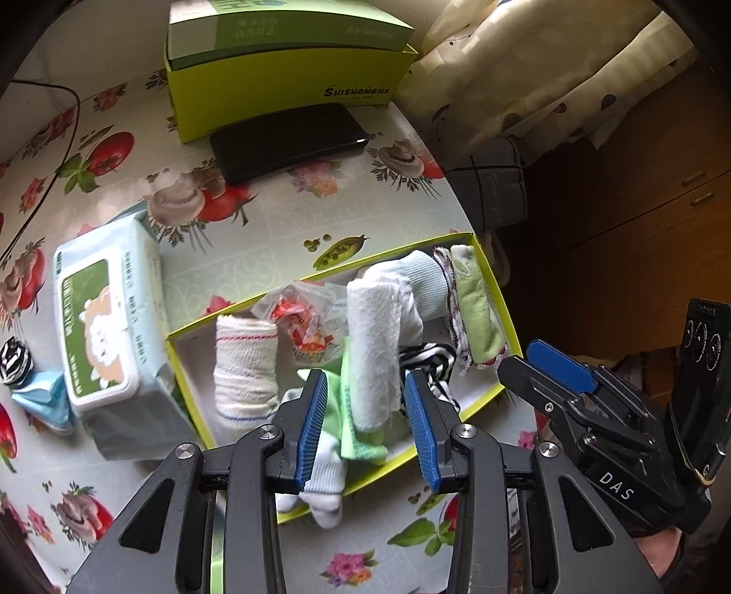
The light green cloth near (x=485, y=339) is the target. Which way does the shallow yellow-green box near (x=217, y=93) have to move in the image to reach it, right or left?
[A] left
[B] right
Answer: B
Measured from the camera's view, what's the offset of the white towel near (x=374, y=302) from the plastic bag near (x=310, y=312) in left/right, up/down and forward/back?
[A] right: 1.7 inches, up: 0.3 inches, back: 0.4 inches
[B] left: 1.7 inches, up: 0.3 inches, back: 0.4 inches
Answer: A
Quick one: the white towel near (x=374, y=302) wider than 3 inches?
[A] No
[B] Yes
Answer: A
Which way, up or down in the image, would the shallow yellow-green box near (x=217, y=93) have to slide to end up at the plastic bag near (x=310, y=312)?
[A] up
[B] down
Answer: B
